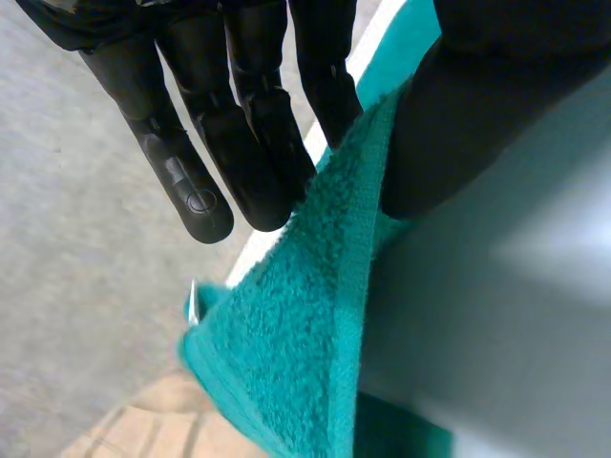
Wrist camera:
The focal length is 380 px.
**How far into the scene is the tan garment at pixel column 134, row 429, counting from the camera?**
around 32.1cm

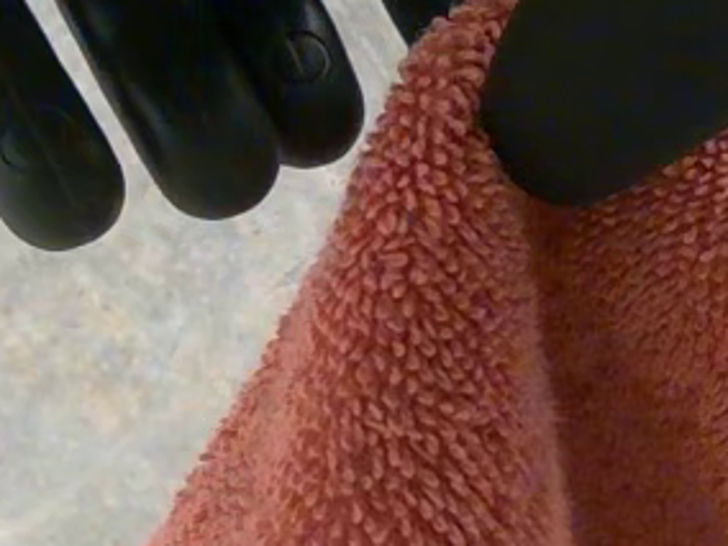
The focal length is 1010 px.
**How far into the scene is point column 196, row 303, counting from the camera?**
around 69.9cm

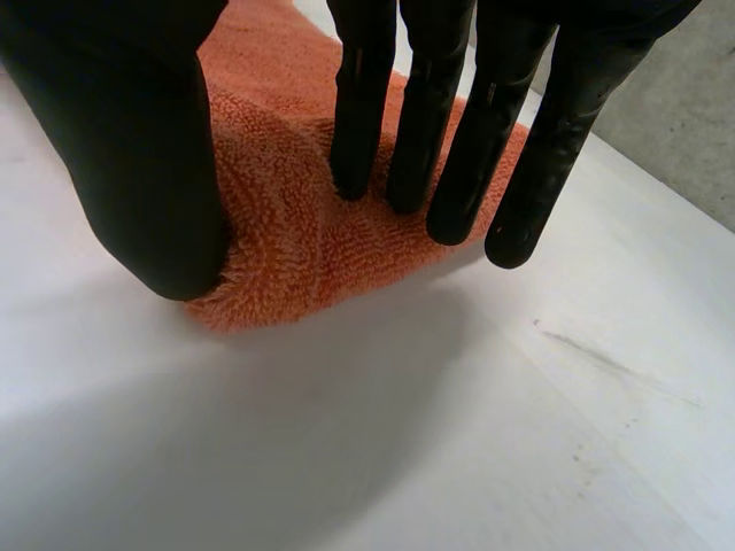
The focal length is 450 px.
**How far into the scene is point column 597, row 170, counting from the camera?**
around 45.2cm

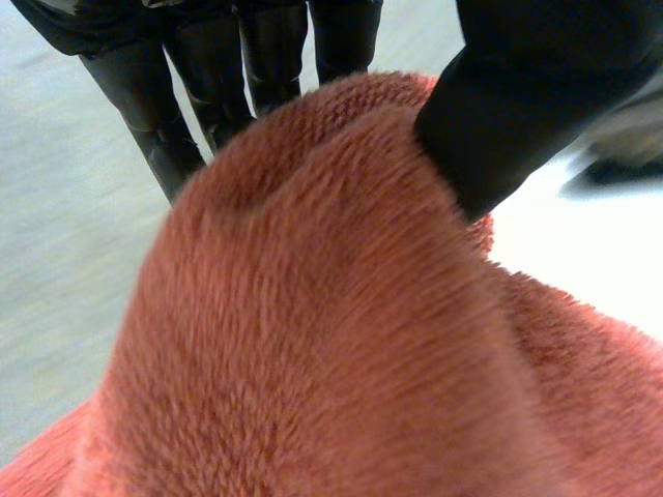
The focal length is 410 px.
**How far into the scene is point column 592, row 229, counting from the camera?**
around 48.7cm

